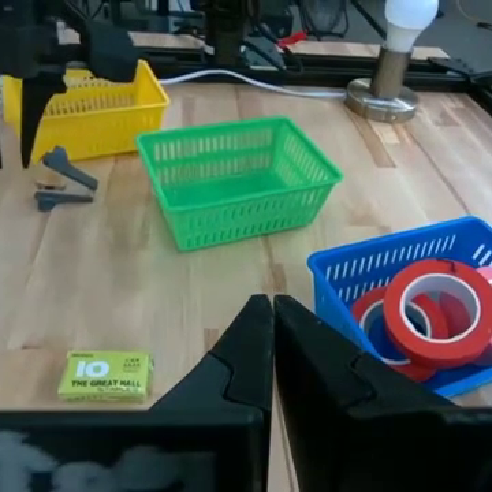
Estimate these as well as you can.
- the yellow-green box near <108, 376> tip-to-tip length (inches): 2
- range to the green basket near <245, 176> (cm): 45
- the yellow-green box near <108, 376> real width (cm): 3
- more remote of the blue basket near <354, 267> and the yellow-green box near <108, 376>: blue basket
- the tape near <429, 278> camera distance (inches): 10
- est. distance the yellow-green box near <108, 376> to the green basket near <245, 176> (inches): 10
